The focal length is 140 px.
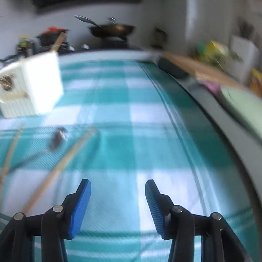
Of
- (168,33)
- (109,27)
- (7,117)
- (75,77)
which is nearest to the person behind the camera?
(7,117)

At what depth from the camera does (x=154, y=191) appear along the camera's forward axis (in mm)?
94

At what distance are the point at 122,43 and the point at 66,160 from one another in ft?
2.847

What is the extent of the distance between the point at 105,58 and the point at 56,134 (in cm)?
58.1

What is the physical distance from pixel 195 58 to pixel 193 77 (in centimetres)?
51.7

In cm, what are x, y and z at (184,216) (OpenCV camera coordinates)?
(3.3, 4.8, 6.5)

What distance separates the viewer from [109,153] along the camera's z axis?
0.187 meters

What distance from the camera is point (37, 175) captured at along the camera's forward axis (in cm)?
14.8

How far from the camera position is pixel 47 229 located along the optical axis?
4.6cm

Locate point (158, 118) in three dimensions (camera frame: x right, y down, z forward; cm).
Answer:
(5.2, -2.3, 26.0)

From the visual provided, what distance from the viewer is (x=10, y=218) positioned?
9.2cm

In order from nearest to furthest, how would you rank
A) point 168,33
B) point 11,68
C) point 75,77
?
point 11,68 < point 75,77 < point 168,33

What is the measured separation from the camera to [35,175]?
0.481ft

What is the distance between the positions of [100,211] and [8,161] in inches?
6.90

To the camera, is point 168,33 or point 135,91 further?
point 168,33

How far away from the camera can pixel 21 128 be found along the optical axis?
8.62 inches

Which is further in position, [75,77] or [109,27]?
[109,27]

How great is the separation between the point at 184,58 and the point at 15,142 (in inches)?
24.56

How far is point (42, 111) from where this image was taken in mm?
256

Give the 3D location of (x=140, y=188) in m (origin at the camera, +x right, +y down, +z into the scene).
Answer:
(0.013, 0.066, 0.150)

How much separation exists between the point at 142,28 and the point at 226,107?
1159 millimetres

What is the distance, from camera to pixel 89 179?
0.154 m
